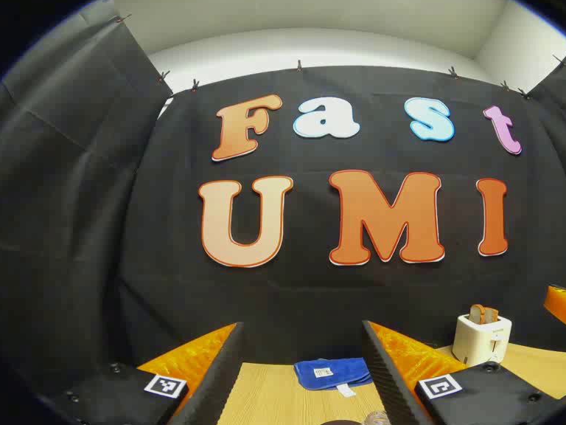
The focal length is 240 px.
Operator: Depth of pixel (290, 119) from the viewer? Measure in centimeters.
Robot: 80.6 cm.
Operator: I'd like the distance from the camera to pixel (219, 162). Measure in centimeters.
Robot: Pixel (219, 162) sits about 78.7 cm away.
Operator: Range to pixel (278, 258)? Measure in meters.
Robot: It's roughly 0.625 m from the lens.
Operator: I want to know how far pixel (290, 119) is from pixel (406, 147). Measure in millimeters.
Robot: 422 mm
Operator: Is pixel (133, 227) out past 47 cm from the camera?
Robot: Yes
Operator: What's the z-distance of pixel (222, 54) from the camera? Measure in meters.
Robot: It's roughly 1.142 m from the lens.
